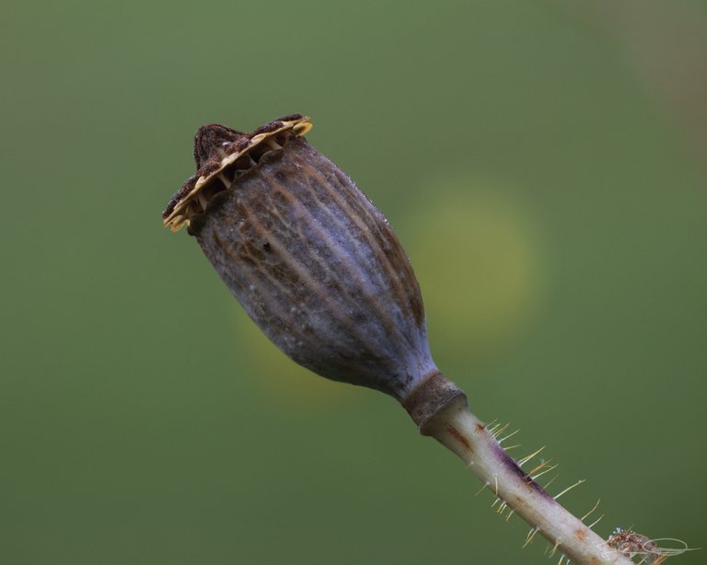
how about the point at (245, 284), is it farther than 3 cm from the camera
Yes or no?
Yes.
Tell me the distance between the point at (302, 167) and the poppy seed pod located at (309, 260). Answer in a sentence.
From the point at (302, 167) to the poppy seed pod located at (309, 260) it is 0.5 cm.
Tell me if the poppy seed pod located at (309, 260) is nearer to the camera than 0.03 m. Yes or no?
No.
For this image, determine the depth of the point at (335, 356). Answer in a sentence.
From where the picture was taken, the point at (335, 356) is about 6.8 cm away.
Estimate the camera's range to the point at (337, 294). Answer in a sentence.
The point at (337, 294) sits 6.8 cm from the camera.
